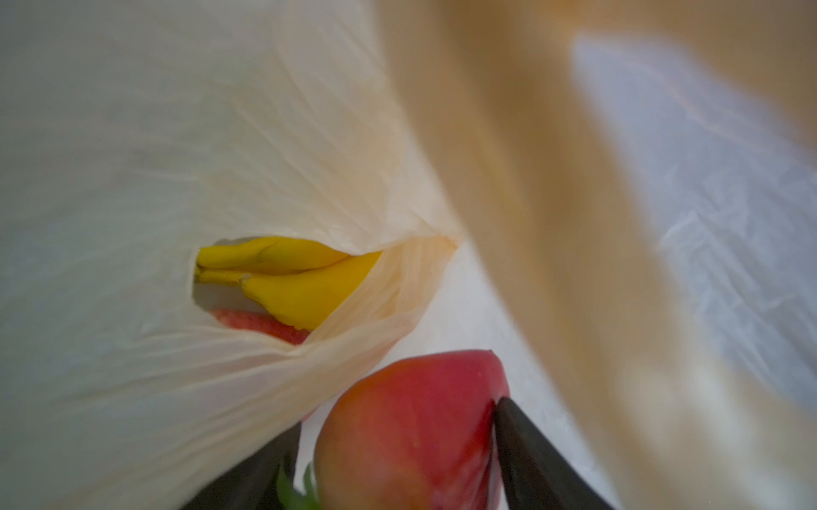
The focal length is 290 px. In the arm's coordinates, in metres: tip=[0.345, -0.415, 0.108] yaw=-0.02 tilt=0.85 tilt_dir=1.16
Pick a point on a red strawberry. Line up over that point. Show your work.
Red strawberry: at (411, 432)
Going straight down, the gripper lands at: (398, 416)
Error right in the image ~ -0.004 m
Error up in the image ~ 0.000 m
Image right, in the arm's axes = (cos(yaw), sin(yaw)) = (cos(-0.02), sin(-0.02)) = (1.000, -0.020)
Image up, in the arm's axes = (-sin(yaw), cos(yaw)) = (0.020, 1.000)
Move = error right * image right + error up * image up = -0.004 * (1.000, -0.020) + 0.000 * (0.020, 1.000) = (-0.004, 0.000) m
Target = tip + move = (0.345, -0.415) + (-0.004, 0.000) = (0.341, -0.415) m
Length of the move = sqrt((-0.004)**2 + 0.000**2) = 0.004 m
Lined up already (within 0.02 m)? 0.004 < 0.02, so yes
